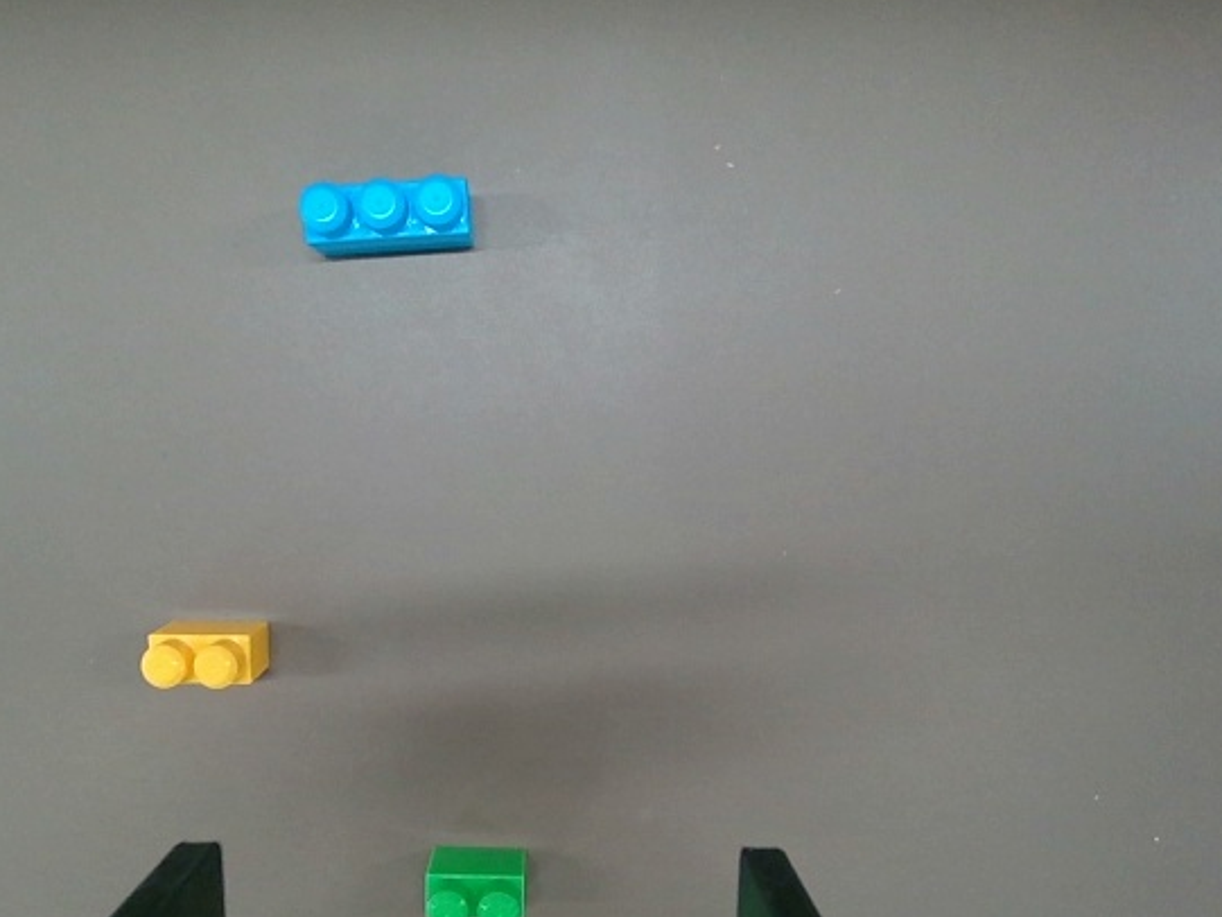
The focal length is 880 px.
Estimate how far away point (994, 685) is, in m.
0.582
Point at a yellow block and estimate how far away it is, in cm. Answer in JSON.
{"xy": [188, 651], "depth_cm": 52.7}
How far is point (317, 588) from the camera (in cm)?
56.8
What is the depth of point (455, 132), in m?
0.527
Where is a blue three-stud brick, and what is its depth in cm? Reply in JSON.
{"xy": [380, 215], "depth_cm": 48.8}
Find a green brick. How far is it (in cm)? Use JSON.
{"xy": [470, 881], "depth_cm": 55.3}
